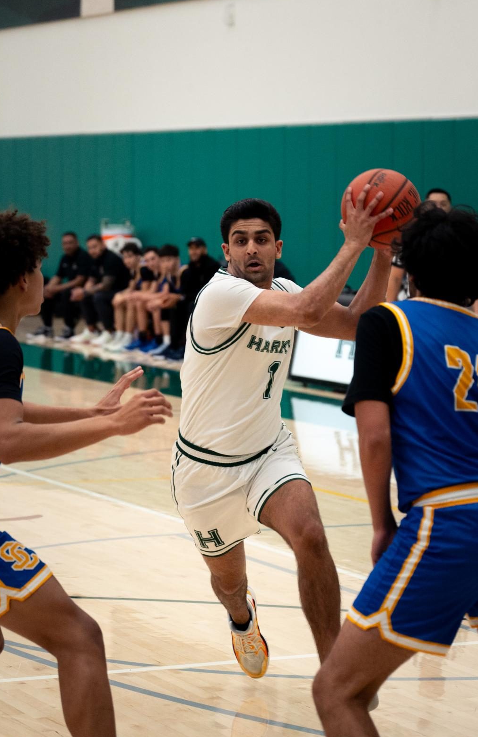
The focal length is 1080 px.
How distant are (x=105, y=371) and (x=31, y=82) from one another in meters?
9.65

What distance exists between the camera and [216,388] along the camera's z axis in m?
4.12

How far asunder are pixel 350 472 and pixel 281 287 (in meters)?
4.02

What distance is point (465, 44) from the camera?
12855 millimetres

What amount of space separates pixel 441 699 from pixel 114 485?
4.08 m

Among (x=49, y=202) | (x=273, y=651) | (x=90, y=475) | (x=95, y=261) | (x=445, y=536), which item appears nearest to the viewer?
(x=445, y=536)

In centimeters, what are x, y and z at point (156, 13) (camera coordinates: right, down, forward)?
(-136, -581, 1781)

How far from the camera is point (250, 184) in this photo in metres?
16.2

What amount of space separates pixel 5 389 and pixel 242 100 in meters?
14.2

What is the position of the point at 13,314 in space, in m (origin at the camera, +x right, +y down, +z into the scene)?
(-0.63, -0.15, 3.04)

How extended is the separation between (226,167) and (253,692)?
13260 mm

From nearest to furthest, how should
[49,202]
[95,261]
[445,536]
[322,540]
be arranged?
[445,536] → [322,540] → [95,261] → [49,202]

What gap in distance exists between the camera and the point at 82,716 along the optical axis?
284 cm

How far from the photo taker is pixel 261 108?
16.0 m

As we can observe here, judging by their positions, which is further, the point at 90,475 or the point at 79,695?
the point at 90,475

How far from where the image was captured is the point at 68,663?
2871 millimetres

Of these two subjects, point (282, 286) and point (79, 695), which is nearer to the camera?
point (79, 695)

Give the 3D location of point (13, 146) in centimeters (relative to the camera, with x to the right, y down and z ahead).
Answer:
(-450, -443, 2167)

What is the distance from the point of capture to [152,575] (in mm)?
5598

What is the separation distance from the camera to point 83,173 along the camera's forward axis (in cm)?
1978

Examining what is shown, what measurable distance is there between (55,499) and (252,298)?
392cm

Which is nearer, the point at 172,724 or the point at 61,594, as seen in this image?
the point at 61,594

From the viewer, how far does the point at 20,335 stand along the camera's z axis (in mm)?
17940
